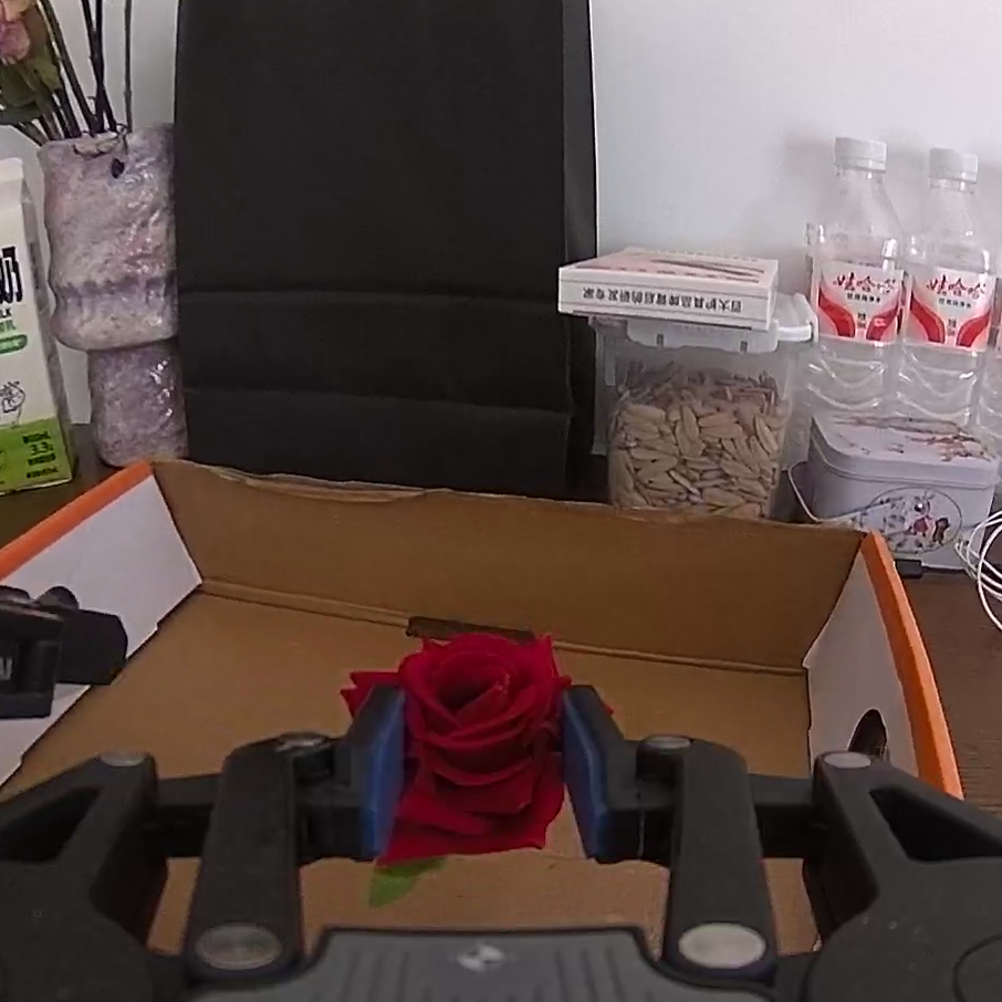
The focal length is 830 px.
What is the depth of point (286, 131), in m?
0.437
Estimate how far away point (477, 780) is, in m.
0.131
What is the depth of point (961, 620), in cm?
36.2
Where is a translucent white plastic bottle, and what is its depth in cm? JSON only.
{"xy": [952, 289], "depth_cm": 42.4}
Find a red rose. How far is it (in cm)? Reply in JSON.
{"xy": [484, 698], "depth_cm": 13.7}
